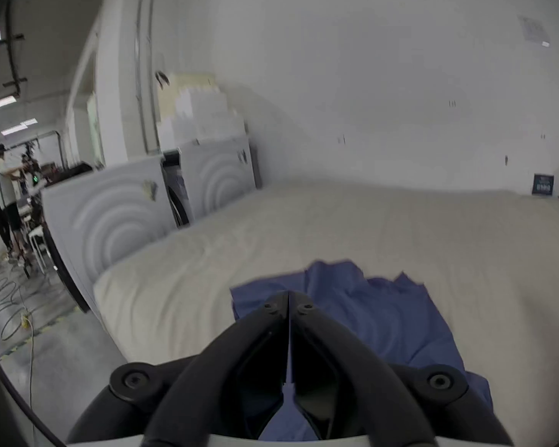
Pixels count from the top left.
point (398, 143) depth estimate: 40 inches
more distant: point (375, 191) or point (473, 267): point (375, 191)
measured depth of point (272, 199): 42 inches
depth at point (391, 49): 31 inches
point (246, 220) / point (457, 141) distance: 44 inches
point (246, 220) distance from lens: 34 inches
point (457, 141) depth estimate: 32 inches
